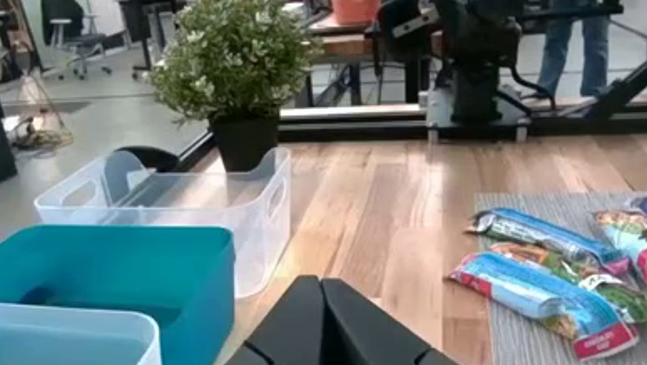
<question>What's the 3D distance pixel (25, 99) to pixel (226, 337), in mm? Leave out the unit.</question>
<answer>4723</answer>
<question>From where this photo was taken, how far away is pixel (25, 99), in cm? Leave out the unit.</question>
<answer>435</answer>
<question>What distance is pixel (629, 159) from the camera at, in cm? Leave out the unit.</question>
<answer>62</answer>
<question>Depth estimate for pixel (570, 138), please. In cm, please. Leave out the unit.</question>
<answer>70</answer>
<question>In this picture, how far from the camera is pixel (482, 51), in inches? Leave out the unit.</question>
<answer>27</answer>
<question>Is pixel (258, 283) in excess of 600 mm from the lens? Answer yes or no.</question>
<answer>No.</answer>
